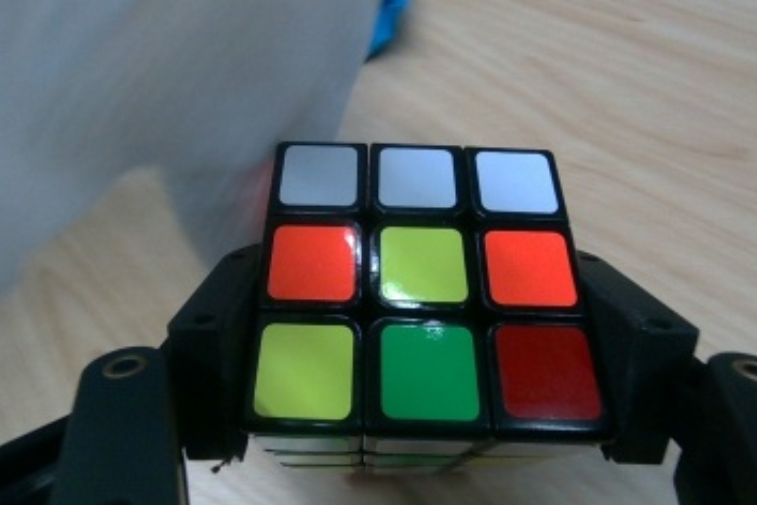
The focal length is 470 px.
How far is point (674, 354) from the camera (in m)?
0.07
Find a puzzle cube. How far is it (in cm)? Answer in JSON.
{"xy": [422, 294], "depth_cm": 8.2}
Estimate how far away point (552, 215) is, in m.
0.09
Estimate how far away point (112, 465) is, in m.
0.05
